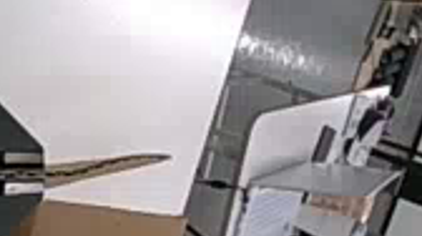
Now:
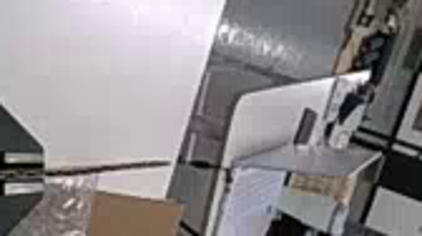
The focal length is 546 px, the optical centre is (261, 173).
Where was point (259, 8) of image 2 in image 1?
[280, 19]
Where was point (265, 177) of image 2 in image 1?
[281, 196]
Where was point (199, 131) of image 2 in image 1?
[217, 150]
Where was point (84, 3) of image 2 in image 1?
[97, 40]
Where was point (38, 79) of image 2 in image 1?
[52, 116]
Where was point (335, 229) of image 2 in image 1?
out of view
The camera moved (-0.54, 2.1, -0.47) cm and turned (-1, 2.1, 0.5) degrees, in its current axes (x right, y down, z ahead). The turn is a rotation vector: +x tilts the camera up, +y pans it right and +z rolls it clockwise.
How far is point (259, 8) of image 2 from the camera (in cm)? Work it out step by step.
Same point in image 1: (280, 19)
Lens distortion: small
Corrected for the turn = (280, 19) rotated by (1, -2.1, -0.5) degrees = (259, 9)
Disparity in y = 9 - 8 = 1 px, too small to triangulate
Depth by eye: about 277.0 cm
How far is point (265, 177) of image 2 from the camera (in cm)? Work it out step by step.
Same point in image 1: (281, 196)
Lens distortion: small
Corrected for the turn = (281, 196) rotated by (1, -2.1, -0.5) degrees = (261, 186)
Disparity in y = 186 - 177 = 9 px, too small to triangulate
Depth by eye: about 127.9 cm
